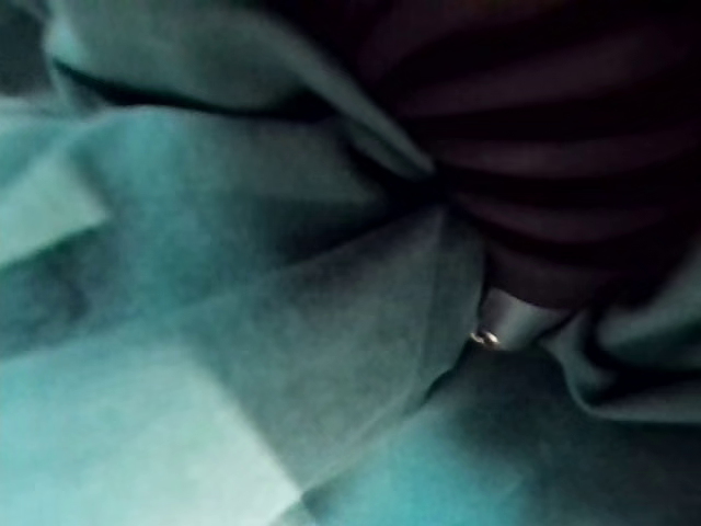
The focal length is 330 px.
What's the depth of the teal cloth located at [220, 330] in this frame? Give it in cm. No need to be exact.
6 cm

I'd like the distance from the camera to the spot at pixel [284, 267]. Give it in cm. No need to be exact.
7 cm

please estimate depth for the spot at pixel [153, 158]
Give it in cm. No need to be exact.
6 cm

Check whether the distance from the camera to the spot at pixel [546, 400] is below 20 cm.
yes

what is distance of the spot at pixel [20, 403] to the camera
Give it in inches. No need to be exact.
2 in

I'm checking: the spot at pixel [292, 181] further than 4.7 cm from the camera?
yes

